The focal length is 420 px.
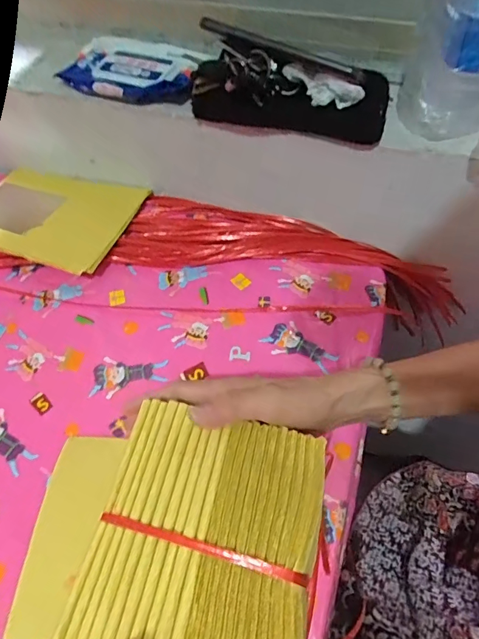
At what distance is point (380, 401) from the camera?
1.050 feet

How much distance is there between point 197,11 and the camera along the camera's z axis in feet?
1.573

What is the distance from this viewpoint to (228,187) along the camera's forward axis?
0.537 metres

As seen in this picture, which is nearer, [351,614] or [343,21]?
[343,21]

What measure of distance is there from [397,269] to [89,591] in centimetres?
44.0

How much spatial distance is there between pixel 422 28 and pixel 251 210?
0.842ft

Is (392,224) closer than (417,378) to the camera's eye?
No

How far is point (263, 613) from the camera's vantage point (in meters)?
0.230

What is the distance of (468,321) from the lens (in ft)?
1.822

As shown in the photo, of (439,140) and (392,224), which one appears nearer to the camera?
(439,140)

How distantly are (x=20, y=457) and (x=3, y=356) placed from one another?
122mm

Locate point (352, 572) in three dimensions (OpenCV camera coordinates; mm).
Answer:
(135, 300, 503)

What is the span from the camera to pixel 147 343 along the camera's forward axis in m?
0.467

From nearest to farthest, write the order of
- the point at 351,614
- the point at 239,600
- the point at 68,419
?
1. the point at 239,600
2. the point at 68,419
3. the point at 351,614

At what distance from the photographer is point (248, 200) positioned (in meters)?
0.544

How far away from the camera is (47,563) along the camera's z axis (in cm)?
34.0

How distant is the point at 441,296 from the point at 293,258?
7.90 inches

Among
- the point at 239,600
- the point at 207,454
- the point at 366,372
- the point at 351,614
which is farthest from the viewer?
the point at 351,614

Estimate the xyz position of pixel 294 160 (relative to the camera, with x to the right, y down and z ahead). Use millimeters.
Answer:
(61, -176, 470)

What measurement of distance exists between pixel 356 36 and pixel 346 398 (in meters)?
0.387

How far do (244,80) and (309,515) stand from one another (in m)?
0.405

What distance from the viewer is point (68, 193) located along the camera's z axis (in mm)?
593

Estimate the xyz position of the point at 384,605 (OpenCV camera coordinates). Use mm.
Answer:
(164, 322, 478)
